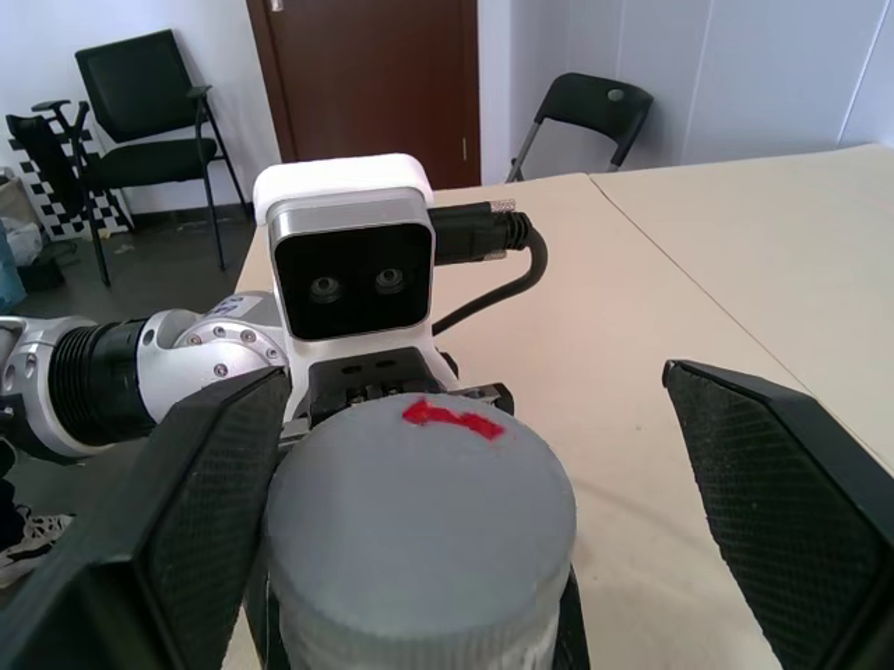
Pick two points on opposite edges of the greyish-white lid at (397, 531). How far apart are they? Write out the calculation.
True size ~ 4.4 cm
Edges: (267, 531), (576, 531)
Size in pixels = 576 - 267 = 309 px
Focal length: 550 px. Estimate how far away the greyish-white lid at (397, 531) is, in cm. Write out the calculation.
Depth = focal length * true size / size in pixels = 550 * 4.4 / 309 = 7.8 cm
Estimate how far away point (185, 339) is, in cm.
22.9
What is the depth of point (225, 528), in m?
0.068
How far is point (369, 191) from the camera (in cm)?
14.0
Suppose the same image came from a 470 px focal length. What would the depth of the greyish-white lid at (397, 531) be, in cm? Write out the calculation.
Depth = focal length * true size / size in pixels = 470 * 4.4 / 309 = 6.7 cm
